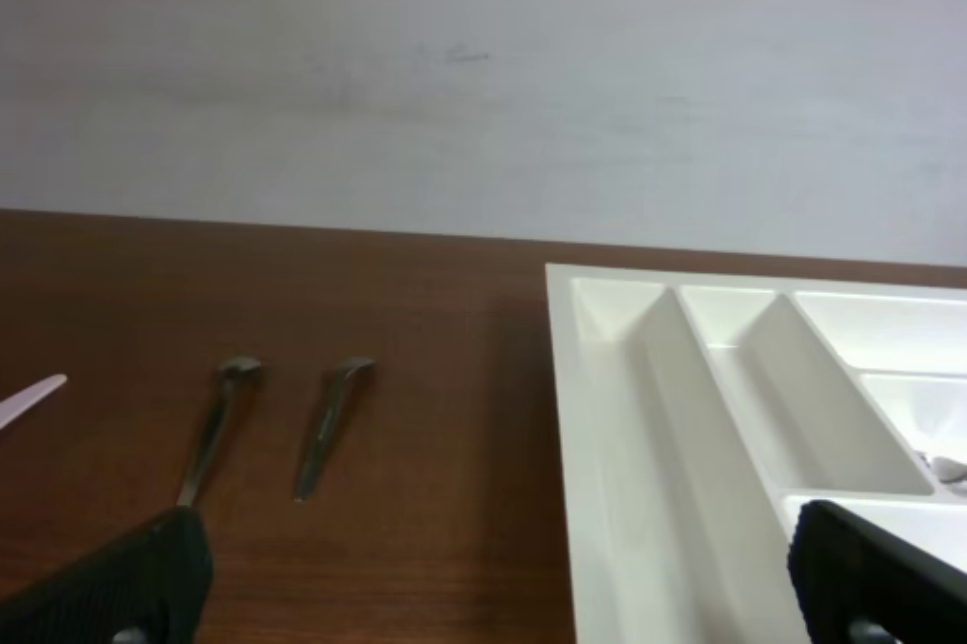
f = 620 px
How far must the arm move sideways so the gripper is aligned with the thin silver metal utensil located at [240, 371]?
Answer: I'd say 6.9 inches to the left.
which way to nudge the arm for the tray located at [762, 392], left or right
Answer: Right, I think.
If the hand keeps moving straight where it points, how far until the fingertips are level with the thin silver metal utensil located at [240, 371]?
Answer: 11.0 inches in the pointing direction.
What distance is the tray located at [762, 392] from the camera at?
Answer: Somewhere near 16.9 inches.
